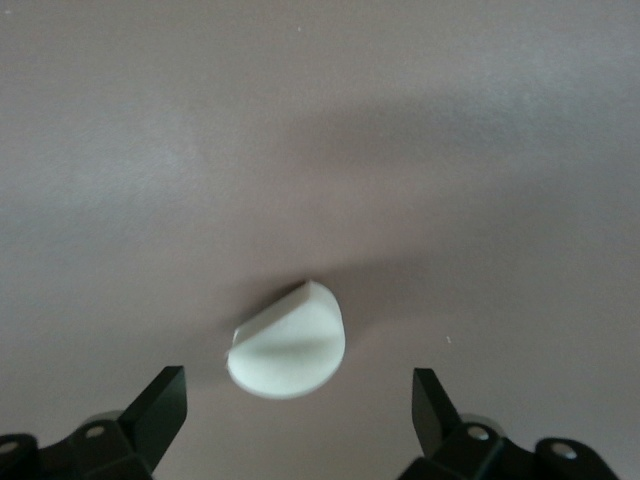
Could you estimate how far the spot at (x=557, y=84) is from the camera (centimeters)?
20.6
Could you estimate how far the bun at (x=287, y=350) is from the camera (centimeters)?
20.3
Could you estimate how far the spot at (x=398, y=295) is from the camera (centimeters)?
23.0
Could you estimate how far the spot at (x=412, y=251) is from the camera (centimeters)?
22.4
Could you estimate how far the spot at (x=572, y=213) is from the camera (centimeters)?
22.4
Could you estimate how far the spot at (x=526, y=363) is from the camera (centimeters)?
24.6
